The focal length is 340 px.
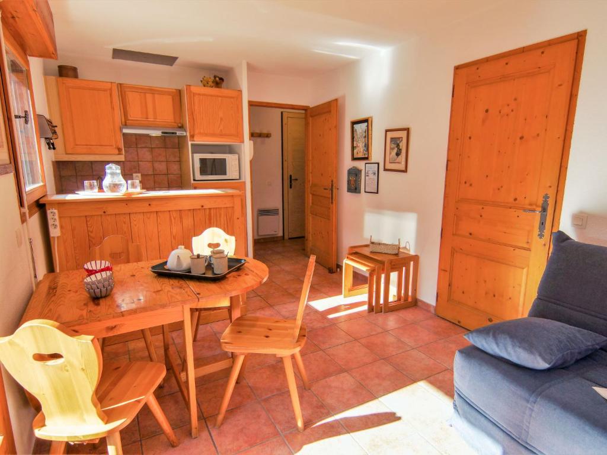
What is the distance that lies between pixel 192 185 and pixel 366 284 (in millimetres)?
2379

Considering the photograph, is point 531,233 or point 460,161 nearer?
point 531,233

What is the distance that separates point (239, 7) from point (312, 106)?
7.51ft

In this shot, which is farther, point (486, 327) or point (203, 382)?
point (203, 382)

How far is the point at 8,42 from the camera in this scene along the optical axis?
2.12m

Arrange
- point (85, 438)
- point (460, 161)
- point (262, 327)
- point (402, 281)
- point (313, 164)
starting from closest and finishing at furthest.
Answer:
point (85, 438)
point (262, 327)
point (460, 161)
point (402, 281)
point (313, 164)

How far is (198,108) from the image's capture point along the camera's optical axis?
13.1 ft

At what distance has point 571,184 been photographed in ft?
7.11

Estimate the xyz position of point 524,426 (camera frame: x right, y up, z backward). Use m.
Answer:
(0.90, -0.81, -1.39)

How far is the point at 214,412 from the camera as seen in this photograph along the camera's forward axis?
198 cm

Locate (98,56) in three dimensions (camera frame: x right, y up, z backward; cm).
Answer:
(-231, 192, -383)

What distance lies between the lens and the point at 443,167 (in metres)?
3.01

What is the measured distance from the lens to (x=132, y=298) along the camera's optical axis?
1.61m

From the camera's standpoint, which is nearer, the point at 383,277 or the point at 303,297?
the point at 303,297

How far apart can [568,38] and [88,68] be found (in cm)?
448

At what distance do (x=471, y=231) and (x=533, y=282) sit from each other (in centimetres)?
59

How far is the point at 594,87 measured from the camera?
202 cm

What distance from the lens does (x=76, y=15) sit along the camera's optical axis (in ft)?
8.91

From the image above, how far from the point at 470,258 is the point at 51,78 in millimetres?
4426

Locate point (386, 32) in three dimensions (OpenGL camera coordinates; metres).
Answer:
(0.74, 1.76, -3.07)

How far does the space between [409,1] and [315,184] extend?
103 inches

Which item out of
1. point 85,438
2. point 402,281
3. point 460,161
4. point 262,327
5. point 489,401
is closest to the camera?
point 85,438

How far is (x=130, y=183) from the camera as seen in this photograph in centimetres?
299
